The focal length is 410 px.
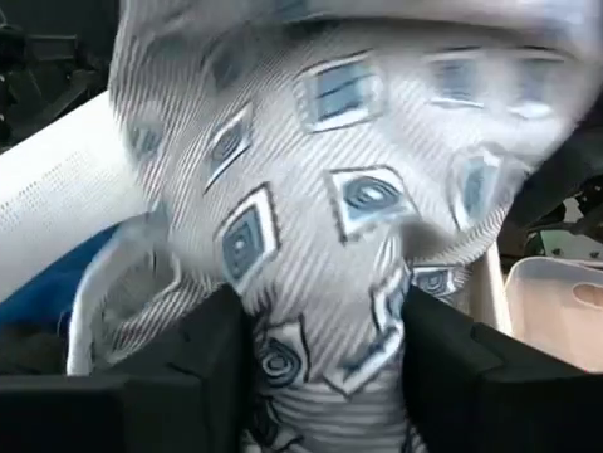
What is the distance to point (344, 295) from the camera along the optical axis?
8.2cm

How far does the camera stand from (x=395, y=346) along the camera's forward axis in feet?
0.271

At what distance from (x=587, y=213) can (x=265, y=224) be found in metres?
0.223

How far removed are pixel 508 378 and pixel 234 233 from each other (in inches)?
2.31

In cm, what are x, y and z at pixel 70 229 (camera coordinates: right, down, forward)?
(-18.0, 0.2, 30.9)

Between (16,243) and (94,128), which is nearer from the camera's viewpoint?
(16,243)

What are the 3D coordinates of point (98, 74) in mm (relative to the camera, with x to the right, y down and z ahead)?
(-353, -263, 690)

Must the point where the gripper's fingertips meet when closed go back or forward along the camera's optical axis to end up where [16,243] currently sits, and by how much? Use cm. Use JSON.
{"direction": "forward", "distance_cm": 15.8}

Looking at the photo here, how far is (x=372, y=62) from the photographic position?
0.106m

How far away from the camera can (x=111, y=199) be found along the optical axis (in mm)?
349

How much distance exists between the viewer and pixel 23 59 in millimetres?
506

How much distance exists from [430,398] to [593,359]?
330mm

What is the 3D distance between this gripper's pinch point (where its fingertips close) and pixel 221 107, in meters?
0.058

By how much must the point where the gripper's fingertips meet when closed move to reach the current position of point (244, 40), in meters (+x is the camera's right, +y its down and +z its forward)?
(-0.020, -0.070, 0.002)

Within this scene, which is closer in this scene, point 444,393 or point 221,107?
point 444,393

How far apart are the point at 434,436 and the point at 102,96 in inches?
14.36

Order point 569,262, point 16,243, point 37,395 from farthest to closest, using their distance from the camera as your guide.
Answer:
point 569,262 > point 16,243 > point 37,395

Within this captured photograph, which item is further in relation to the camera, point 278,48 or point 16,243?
point 16,243

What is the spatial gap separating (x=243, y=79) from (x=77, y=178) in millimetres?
259

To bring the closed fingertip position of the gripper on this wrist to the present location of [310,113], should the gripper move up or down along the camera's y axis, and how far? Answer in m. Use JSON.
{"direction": "up", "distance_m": 0.046}

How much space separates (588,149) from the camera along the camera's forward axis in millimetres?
199

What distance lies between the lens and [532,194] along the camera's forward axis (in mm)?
237

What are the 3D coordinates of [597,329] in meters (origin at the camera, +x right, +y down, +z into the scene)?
(0.243, 0.084, 0.347)

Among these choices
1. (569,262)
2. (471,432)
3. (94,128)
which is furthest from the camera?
(569,262)

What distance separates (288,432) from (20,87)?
59.2 cm

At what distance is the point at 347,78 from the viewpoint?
104 mm

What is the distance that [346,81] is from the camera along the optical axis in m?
0.104
